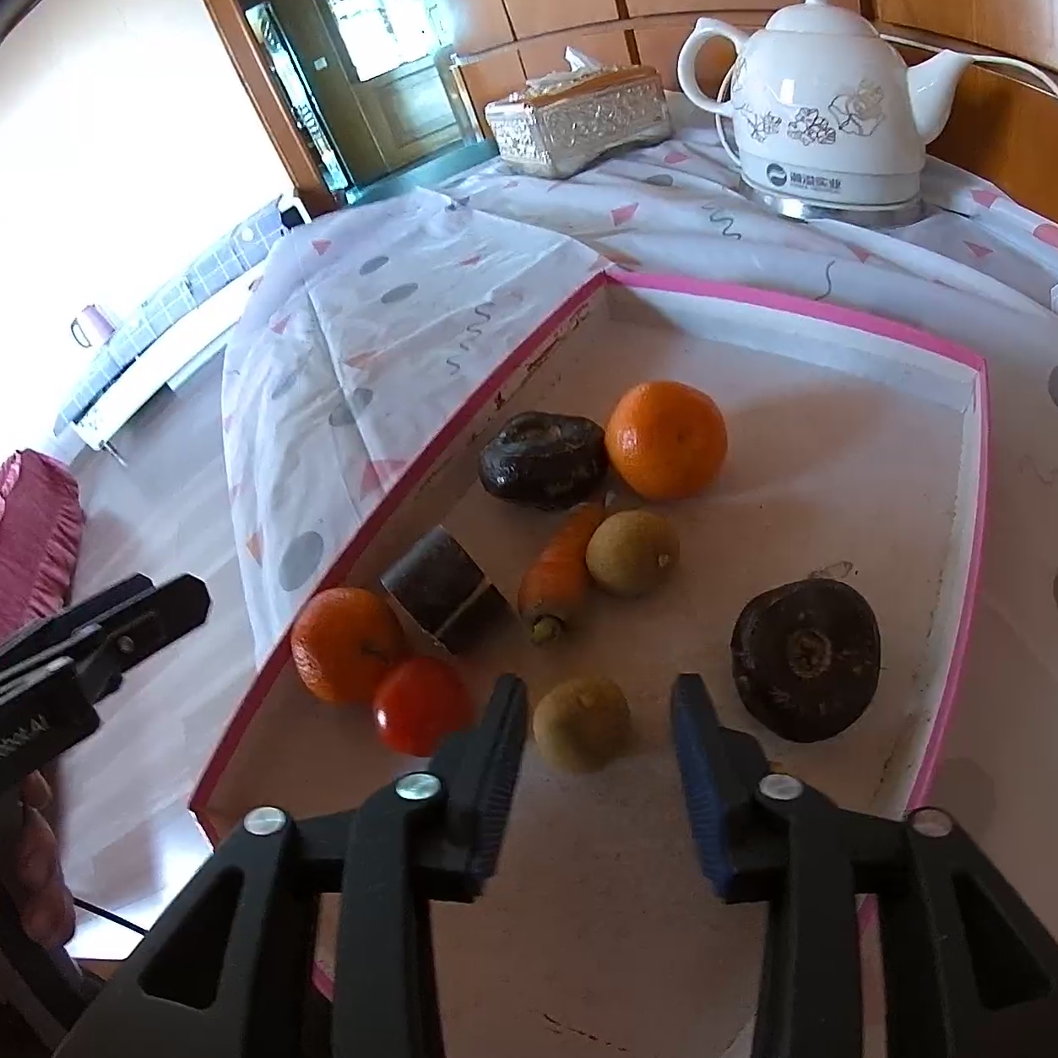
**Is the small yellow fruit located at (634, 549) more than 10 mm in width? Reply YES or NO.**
YES

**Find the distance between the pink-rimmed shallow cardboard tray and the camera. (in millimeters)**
Roughly 174 mm

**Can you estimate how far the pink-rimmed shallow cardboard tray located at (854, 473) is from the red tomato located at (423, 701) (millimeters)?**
Roughly 165 mm

